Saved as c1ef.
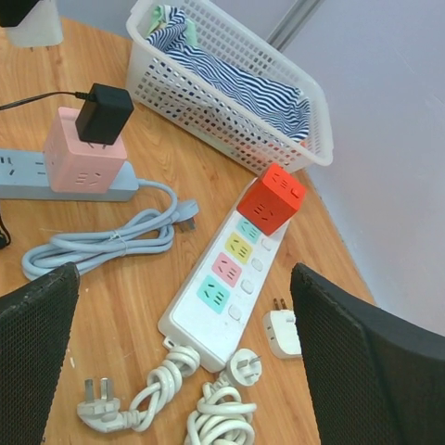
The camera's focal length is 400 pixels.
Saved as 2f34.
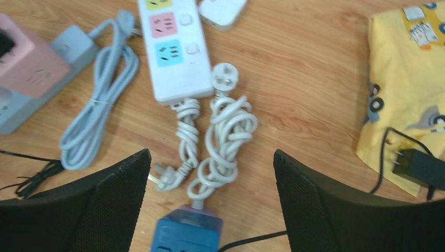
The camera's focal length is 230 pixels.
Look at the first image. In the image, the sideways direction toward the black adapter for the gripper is left.
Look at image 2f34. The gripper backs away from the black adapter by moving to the left.
